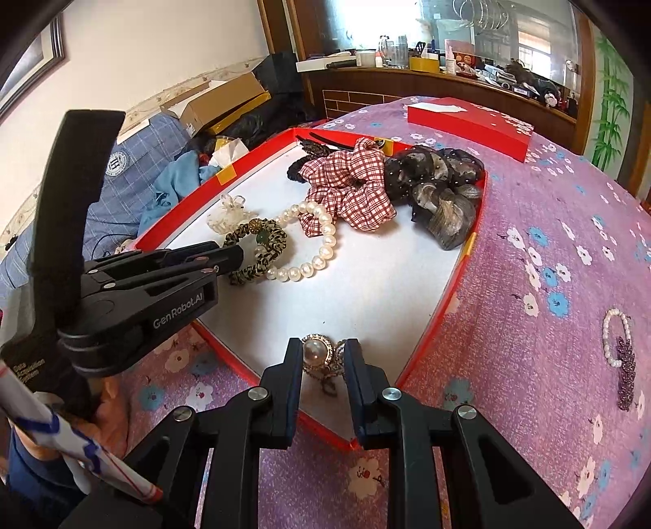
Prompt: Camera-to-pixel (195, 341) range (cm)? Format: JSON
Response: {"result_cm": 15.5}

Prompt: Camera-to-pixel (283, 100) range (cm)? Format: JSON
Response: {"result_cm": 94.3}

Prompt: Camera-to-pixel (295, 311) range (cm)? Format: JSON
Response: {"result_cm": 15.8}

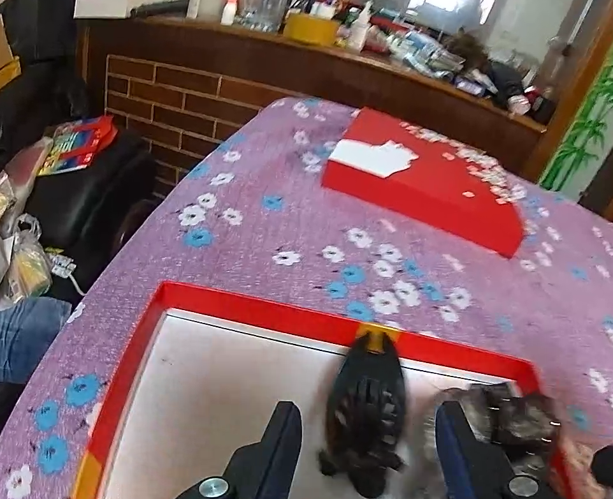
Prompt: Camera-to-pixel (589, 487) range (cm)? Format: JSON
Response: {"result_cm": 19.0}

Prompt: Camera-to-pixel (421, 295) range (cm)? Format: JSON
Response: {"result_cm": 31.7}

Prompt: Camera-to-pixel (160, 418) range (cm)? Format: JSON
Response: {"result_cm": 18.5}

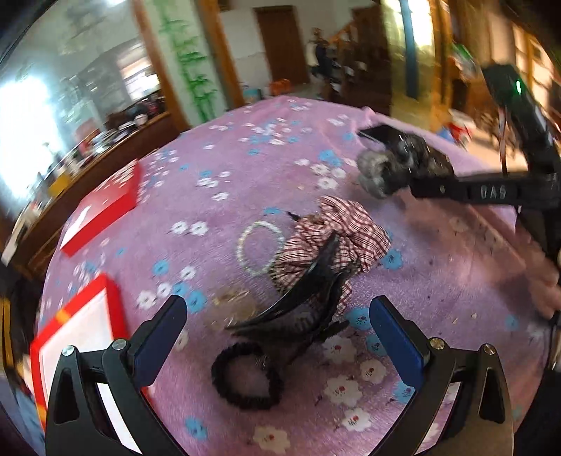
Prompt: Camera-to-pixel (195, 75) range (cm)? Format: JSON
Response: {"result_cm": 68.8}

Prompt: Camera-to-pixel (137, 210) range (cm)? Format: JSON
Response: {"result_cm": 34.3}

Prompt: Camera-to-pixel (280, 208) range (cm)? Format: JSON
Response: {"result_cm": 25.2}

